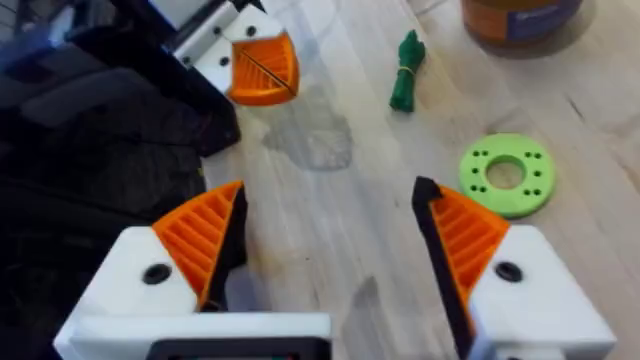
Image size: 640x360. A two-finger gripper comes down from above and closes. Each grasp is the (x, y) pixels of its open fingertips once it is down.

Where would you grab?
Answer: [[391, 75], [425, 76]]

